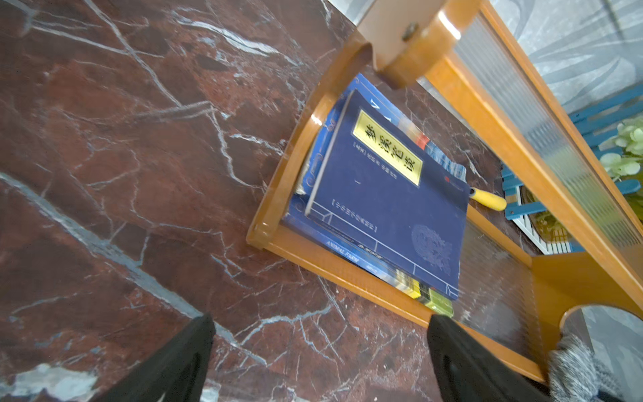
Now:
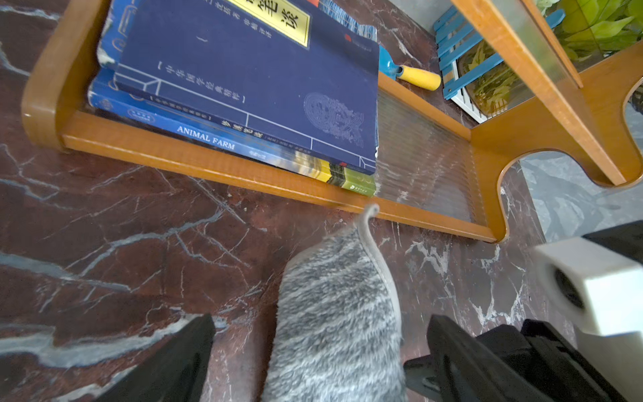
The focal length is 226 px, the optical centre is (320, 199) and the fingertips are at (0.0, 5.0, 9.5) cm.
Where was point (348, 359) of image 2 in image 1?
out of view
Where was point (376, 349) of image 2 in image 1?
out of view
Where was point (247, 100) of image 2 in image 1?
[377, 230]
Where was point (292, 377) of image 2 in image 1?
out of view
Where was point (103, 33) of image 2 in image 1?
[303, 174]
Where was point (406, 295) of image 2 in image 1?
out of view
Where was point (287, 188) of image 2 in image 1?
[387, 300]
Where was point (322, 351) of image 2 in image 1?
out of view
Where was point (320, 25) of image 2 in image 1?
[428, 168]
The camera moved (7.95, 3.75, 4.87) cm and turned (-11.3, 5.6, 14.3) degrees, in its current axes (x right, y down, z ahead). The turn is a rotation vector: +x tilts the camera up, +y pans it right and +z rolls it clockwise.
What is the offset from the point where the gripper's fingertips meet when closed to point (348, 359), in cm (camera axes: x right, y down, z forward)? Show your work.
Match in image 1: out of view, so can't triangulate
Depth by eye ≈ 13.3 cm
Right of the camera ≈ 1.7 cm
Down from the camera ≈ 8.8 cm
Offset = (right, down, depth) - fingertips = (1.7, 8.8, 13.3) - (0.0, 5.0, 9.5) = (1.7, 3.8, 3.8) cm
Would the fingertips close on that exact spot? no
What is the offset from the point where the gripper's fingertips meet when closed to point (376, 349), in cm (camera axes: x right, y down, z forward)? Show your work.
Match in image 1: out of view, so can't triangulate
Depth by eye ≈ 13.4 cm
Right of the camera ≈ 3.4 cm
Down from the camera ≈ 8.3 cm
Offset = (right, down, depth) - fingertips = (3.4, 8.3, 13.4) - (0.0, 5.0, 9.5) = (3.4, 3.3, 3.9) cm
Would the fingertips close on that exact spot? no
